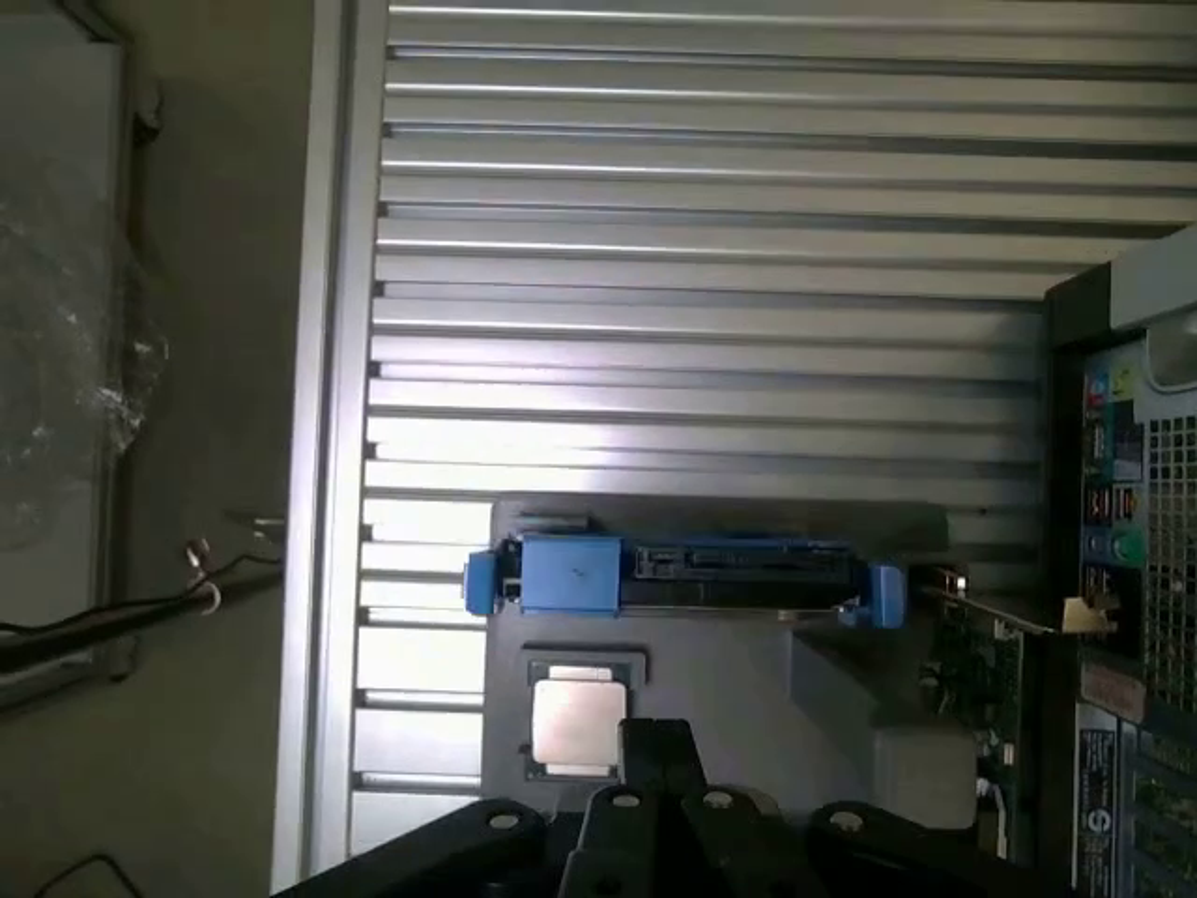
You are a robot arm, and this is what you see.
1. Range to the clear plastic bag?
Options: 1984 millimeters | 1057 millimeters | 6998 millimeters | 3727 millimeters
1057 millimeters
